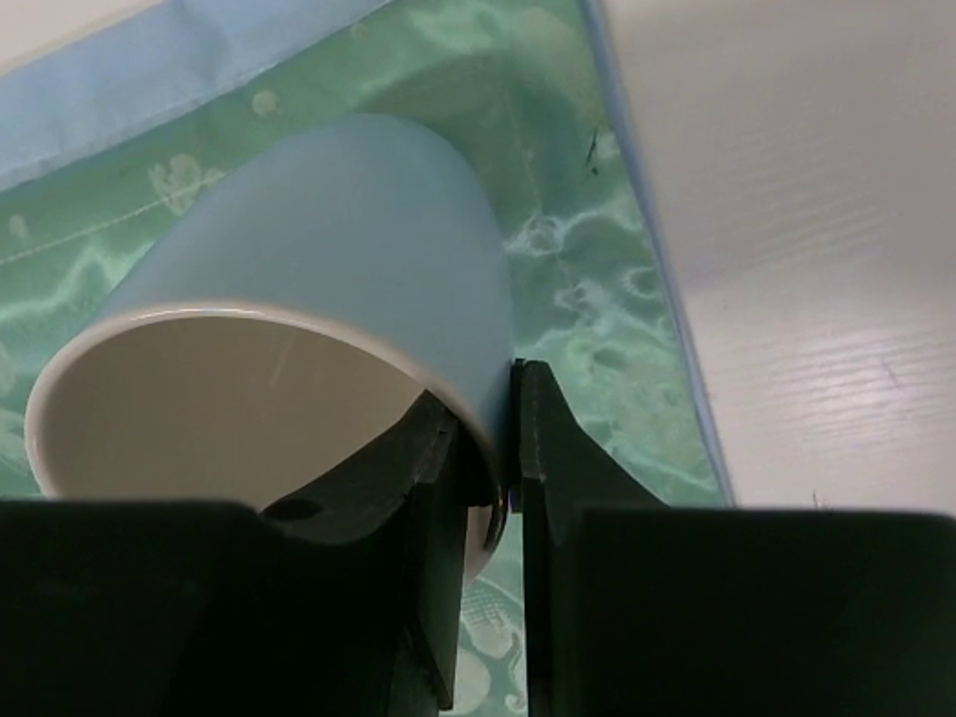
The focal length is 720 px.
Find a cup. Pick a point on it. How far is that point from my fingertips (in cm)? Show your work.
Where the fingertips would meet: pixel (498, 376), depth ≈ 14.9 cm
Cup: pixel (318, 271), depth ≈ 10.8 cm
Forward = object depth - fingertip depth = 10.8 - 14.9 = -4.1 cm
Right of the fingertips ≈ -2.5 cm
Down from the fingertips ≈ -2.1 cm
Distance = sqrt(forward^2 + right^2 + down^2) = sqrt((-4.1)^2 + (-2.5)^2 + (-2.1)^2) = 5.2 cm
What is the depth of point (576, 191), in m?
0.220
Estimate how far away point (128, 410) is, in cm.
13.4
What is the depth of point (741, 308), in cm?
23.1
